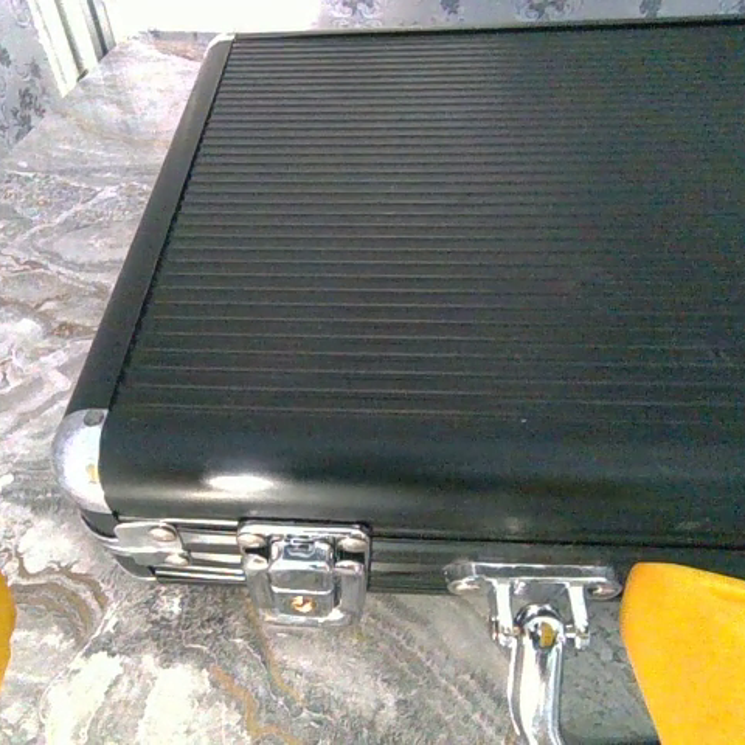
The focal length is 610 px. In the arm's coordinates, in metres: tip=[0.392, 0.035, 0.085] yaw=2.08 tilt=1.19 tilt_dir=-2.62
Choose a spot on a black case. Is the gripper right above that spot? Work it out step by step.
Black case: pixel (449, 301)
Spot straight below the gripper: (324, 715)
Gap right in the picture ≈ 0.030 m
Gap up in the picture ≈ 0.067 m
Picture right, in the arm's axes = (cos(yaw), sin(yaw)) = (cos(2.08), sin(2.08)) = (-0.487, 0.873)
Picture up, in the arm's axes = (-sin(yaw), cos(yaw)) = (-0.873, -0.487)
Move = gap right * picture right + gap up * picture up = 0.030 * (-0.487, 0.873) + 0.067 * (-0.873, -0.487) = (-0.073, -0.006) m
Goal = tip + move = (0.392, 0.035) + (-0.073, -0.006) = (0.319, 0.029) m
Length of the move = sqrt((-0.073)^2 + (-0.006)^2) = 0.073 m
Lined up (within 0.02 m)? 0.073 >= 0.02, so no
